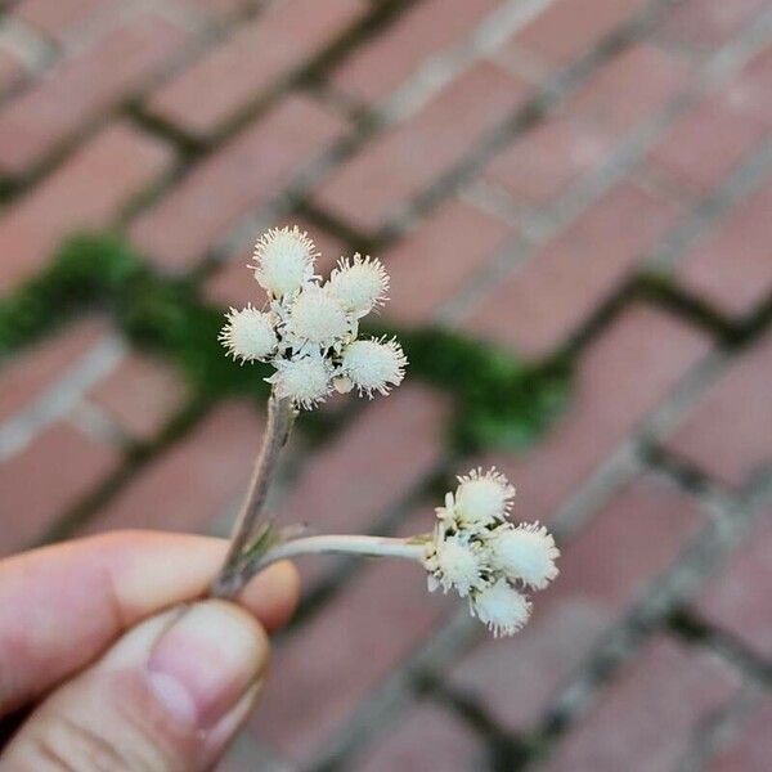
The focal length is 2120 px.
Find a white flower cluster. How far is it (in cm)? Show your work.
Location: (314, 323)
Opposite edges: (255, 247), (380, 393)
Size in pixels = sqrt((380 - 255)^2 + (393 - 247)^2) = 192 px
Real size: about 2.4 cm
Distance = focal length * real size / size in pixels = 2120 * 2.4 / 192 = 26.5 cm
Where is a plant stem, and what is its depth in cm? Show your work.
Location: (255, 497)
Opposite edges: (224, 597), (286, 399)
Size in pixels = sqrt((286 - 224)^2 + (597 - 399)^2) = 207 px
Real size: about 2.8 cm
Distance = focal length * real size / size in pixels = 2120 * 2.8 / 207 = 28.7 cm
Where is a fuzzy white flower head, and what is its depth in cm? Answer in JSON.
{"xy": [283, 260], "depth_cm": 26.4}
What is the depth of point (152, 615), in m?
0.347
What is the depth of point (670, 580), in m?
0.429
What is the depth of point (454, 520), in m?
0.280
